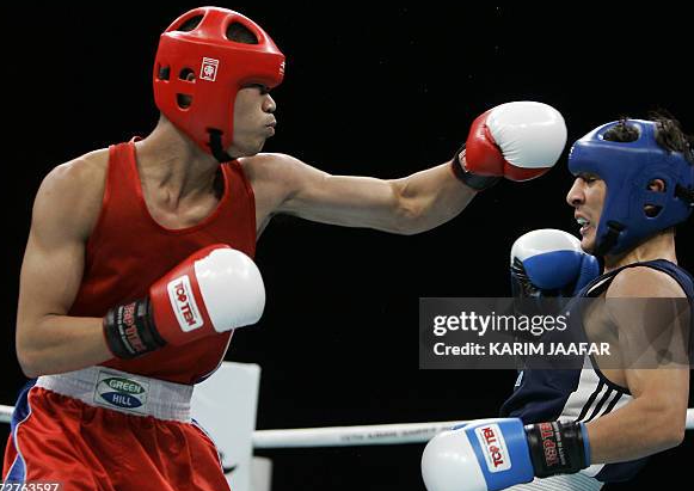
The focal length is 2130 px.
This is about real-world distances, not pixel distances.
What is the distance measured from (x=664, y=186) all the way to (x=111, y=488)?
1.41 metres

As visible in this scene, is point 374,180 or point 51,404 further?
point 374,180

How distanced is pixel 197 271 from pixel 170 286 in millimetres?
63

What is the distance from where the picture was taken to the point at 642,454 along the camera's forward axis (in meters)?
4.24

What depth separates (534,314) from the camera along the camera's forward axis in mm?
5479

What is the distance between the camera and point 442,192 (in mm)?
5488

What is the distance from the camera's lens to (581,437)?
4.22 meters

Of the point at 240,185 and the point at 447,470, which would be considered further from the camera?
the point at 240,185

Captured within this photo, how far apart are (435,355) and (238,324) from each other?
3876 millimetres

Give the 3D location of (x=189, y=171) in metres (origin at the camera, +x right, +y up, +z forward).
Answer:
(-0.37, 0.18, 5.05)

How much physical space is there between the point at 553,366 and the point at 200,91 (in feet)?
3.35

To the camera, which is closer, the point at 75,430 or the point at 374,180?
the point at 75,430

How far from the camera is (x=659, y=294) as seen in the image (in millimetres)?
4424

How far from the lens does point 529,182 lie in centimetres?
1133

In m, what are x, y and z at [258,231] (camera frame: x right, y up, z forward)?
(-0.22, 0.04, 5.29)

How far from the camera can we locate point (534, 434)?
14.1 ft

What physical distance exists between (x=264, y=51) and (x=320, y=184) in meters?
0.57

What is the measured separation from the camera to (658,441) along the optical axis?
164 inches

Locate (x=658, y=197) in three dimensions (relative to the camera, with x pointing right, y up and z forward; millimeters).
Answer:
(701, 107, 4779)

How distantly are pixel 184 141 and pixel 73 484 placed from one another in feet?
3.35

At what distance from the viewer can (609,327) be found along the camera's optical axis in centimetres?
458
